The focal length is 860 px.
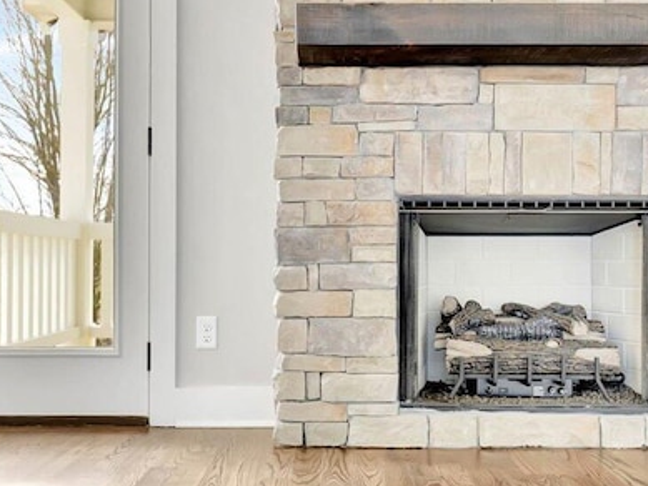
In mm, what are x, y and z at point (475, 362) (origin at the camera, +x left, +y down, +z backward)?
(-500, 393, -2816)

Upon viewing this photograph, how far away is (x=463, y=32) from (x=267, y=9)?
848 mm

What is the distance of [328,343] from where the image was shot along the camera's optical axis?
2649 mm

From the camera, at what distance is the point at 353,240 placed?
2659 millimetres

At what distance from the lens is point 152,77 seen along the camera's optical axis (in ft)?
10.0

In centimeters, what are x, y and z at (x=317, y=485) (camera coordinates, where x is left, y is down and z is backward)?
(2, 61, -215)

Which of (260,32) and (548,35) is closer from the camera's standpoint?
(548,35)

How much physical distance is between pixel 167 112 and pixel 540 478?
176 centimetres

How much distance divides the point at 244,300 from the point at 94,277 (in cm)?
54

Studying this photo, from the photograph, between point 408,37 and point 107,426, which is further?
point 107,426

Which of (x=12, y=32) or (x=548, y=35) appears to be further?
(x=12, y=32)

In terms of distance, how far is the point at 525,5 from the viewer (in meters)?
2.53

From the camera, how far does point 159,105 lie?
9.98 feet

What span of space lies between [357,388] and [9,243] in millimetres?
1369

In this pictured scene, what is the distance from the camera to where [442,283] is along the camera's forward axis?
303cm

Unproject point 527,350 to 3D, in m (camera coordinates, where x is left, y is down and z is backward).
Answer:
(-0.67, 0.35, -2.81)

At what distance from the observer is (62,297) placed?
3049mm

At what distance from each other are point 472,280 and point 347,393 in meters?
0.69

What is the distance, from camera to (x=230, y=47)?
306cm

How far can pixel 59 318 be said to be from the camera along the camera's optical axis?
3.04 metres

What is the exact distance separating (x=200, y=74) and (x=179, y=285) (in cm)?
75
